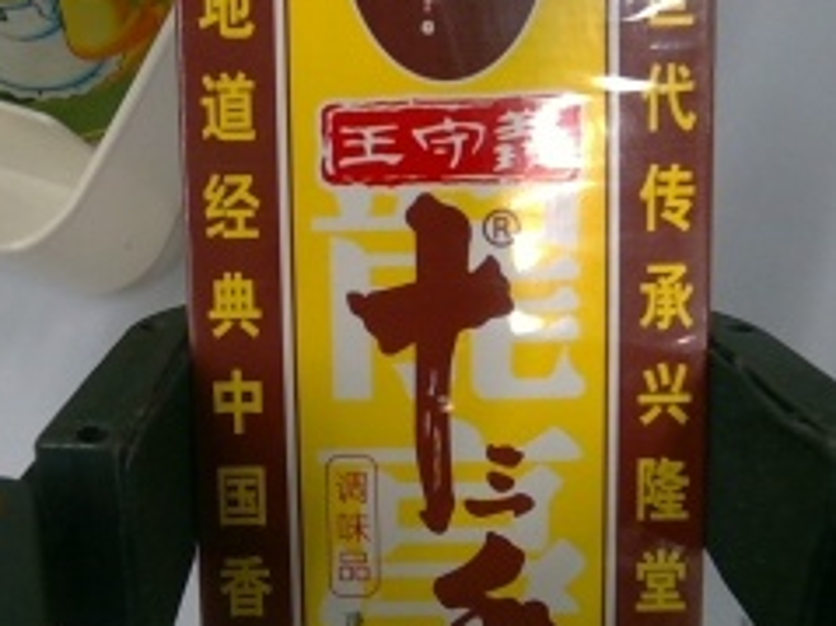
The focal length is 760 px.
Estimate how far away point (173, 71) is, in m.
0.206
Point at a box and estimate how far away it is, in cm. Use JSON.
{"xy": [445, 89], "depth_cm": 7.5}
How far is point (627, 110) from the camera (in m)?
0.075
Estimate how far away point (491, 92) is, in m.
0.075
